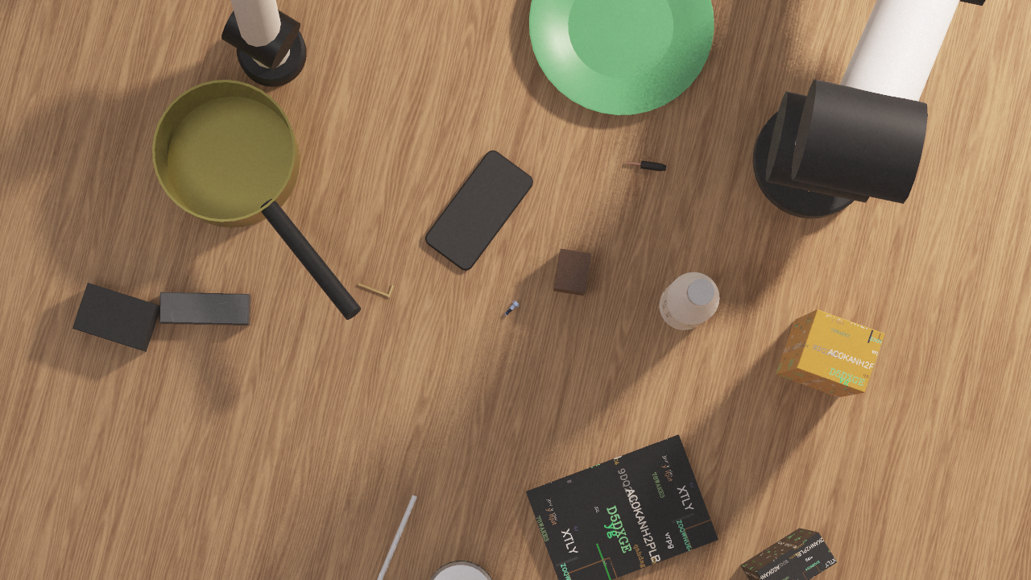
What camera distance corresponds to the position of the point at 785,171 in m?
2.67

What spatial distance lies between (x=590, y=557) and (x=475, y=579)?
14.3cm

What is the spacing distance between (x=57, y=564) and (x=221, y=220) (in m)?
0.47

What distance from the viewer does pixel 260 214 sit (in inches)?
108.18

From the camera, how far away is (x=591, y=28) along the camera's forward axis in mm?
2833

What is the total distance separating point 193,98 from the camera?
2.77 metres

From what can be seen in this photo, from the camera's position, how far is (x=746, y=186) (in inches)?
111.20

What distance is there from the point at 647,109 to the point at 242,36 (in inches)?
20.02

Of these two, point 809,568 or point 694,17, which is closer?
point 809,568

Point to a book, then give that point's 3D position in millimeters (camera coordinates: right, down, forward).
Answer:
[623, 514], at (130, 272, 2779)

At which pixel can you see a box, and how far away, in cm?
(791,558), 262.7 cm

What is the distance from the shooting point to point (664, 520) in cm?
277.9

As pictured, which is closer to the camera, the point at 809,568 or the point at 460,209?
the point at 809,568

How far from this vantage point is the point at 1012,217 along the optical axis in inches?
111.25

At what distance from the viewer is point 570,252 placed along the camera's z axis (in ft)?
9.08

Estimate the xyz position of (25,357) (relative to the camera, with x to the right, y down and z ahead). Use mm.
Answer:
(-598, 82, 2798)

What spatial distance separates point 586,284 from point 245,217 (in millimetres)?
426

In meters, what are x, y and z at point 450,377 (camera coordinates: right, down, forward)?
(-0.079, 0.107, 2.803)
